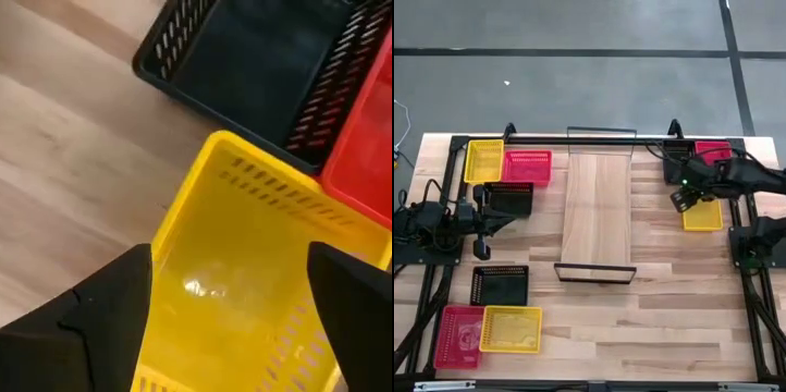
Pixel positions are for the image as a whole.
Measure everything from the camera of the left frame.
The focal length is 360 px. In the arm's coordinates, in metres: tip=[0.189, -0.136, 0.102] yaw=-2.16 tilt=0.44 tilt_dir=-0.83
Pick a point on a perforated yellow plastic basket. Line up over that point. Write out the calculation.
Perforated yellow plastic basket: pixel (259, 273)
Going straight down, the gripper lands at: (197, 237)
Error right in the image ≈ 0.042 m
Error up in the image ≈ -0.024 m
Image right, in the arm's axes = (cos(yaw), sin(yaw)) = (cos(-2.16), sin(-2.16)) = (-0.556, -0.831)
Image up, in the arm's axes = (-sin(yaw), cos(yaw)) = (0.831, -0.556)
Move = error right · image right + error up · image up = 0.042 · (-0.556, -0.831) + (-0.024) · (0.831, -0.556) = (-0.043, -0.022) m
Target = tip + move = (0.189, -0.136) + (-0.043, -0.022) = (0.146, -0.158) m
Length of the move = √((-0.043)² + (-0.022)²) = 0.048 m
Lined up before the move (within 0.02 m)? 0.048 ≥ 0.02, so no
